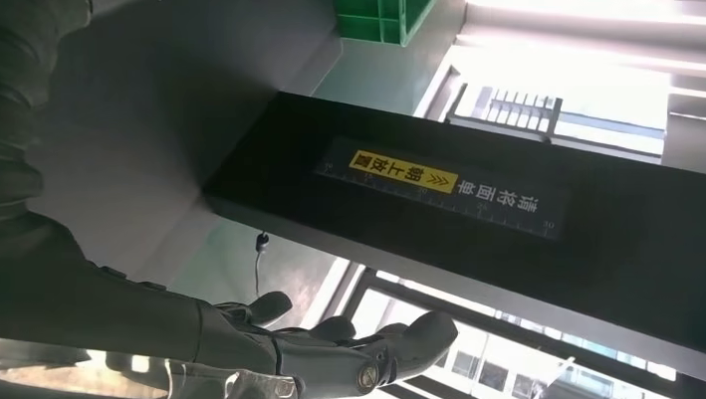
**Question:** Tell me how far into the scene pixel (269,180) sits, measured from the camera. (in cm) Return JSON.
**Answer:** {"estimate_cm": 35}

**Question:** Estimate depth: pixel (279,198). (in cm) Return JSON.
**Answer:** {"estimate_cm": 34}

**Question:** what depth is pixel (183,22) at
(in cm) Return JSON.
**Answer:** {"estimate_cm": 29}

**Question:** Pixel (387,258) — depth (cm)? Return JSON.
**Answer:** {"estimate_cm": 31}

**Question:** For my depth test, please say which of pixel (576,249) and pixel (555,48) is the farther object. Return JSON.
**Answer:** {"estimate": "pixel (555,48)"}

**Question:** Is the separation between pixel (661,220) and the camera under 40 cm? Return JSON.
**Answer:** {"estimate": true}

